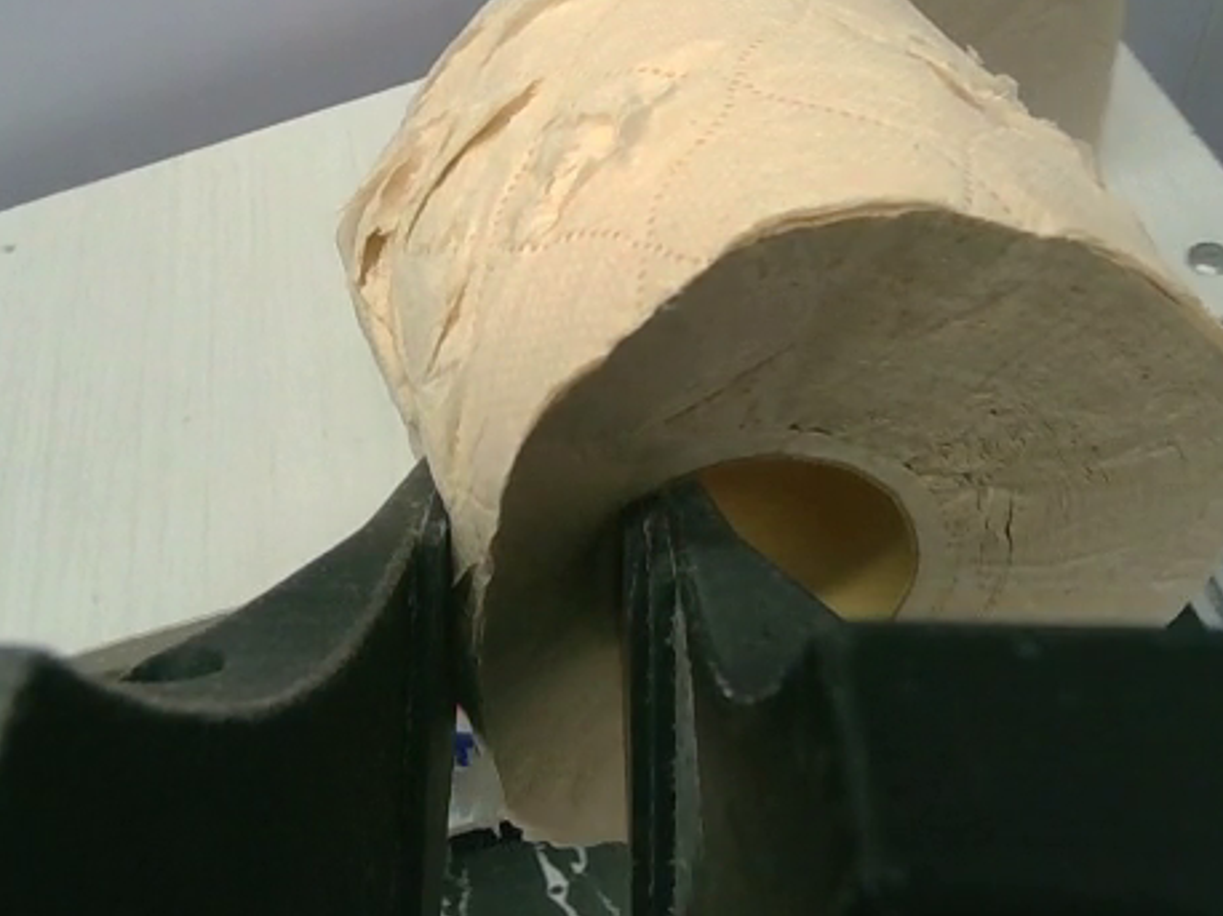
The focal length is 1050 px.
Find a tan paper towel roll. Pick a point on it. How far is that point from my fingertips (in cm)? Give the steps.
Where the fingertips would meet: pixel (556, 467), depth ≈ 14.9 cm
Tan paper towel roll: pixel (703, 212), depth ≈ 10.3 cm
Ahead = object depth − fingertip depth = 10.3 − 14.9 = -4.6 cm
Right of the fingertips ≈ 1.7 cm
Down from the fingertips ≈ -3.0 cm
Total distance = √(ahead² + right² + down²) = √((-4.6)² + 1.7² + (-3.0)²) = 5.7 cm
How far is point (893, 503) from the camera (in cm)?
13.6
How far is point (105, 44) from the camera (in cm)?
39.1
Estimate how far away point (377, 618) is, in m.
0.082
